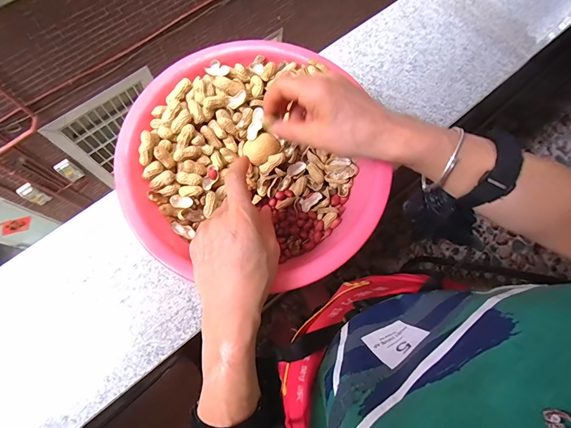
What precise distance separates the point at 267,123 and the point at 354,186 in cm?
12.0

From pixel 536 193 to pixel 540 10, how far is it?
427 millimetres

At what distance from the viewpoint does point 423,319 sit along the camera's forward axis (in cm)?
28.7

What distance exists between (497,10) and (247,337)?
59.0 cm

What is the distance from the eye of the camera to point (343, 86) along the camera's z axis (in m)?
0.27

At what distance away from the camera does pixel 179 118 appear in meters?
0.34

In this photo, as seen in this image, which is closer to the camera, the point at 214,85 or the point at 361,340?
the point at 361,340

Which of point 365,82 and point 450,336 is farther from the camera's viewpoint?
point 365,82

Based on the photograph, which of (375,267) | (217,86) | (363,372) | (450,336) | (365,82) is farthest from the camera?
(375,267)

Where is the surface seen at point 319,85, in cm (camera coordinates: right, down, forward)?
(2.7, -10.5, 26.8)

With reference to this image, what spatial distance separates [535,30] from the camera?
49.6cm

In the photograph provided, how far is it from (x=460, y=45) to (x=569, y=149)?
1593 millimetres

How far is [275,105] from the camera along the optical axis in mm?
297

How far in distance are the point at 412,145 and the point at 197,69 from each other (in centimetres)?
23.9

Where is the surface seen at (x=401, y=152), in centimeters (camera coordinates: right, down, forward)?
(9.6, -5.1, 27.2)

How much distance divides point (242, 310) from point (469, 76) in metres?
0.45

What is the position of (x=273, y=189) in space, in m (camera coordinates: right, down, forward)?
(-0.014, -0.028, 0.376)

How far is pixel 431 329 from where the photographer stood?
0.26 meters

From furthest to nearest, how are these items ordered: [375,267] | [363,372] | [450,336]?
[375,267] > [363,372] > [450,336]

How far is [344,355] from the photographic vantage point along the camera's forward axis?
0.991 feet

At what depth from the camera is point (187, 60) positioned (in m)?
0.35

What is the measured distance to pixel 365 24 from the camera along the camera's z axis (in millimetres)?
475
